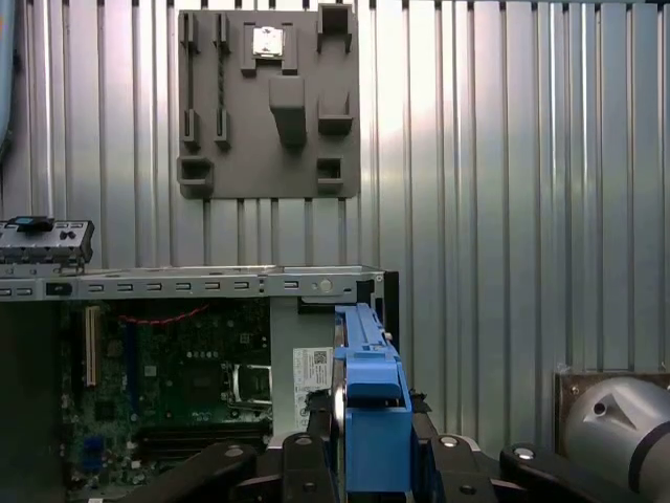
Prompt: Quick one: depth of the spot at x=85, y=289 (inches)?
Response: 12.2 in

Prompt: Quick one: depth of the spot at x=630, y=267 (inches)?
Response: 19.9 in

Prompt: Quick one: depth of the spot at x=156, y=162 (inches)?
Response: 19.0 in

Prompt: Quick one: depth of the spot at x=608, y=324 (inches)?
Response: 19.9 in

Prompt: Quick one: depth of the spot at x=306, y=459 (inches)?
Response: 3.9 in

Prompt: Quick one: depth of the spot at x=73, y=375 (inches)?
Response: 18.2 in

